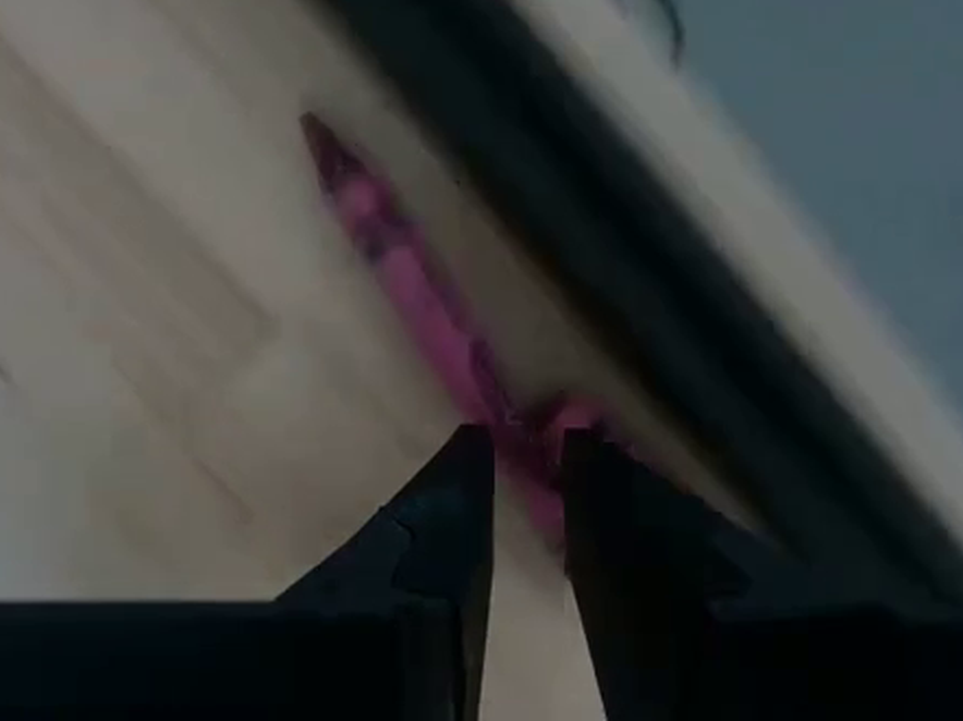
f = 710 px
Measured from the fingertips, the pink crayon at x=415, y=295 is 1.3 in away.
